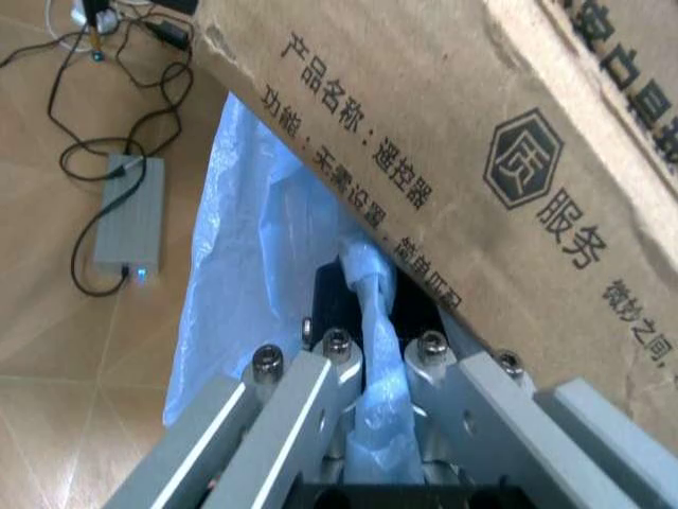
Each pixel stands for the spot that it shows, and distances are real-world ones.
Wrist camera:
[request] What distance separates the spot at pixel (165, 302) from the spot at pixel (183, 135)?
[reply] ~16.4 inches
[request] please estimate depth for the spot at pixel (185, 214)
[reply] ~37.6 inches
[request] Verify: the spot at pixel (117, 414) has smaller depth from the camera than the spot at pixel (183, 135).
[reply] yes
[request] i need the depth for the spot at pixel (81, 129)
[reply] ~37.1 inches
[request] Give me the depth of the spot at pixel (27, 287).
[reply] ~30.1 inches
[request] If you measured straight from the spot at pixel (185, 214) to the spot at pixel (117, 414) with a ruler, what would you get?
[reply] ~16.2 inches
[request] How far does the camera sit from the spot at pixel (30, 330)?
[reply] ~29.0 inches
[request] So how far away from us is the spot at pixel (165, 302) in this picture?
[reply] ~33.4 inches
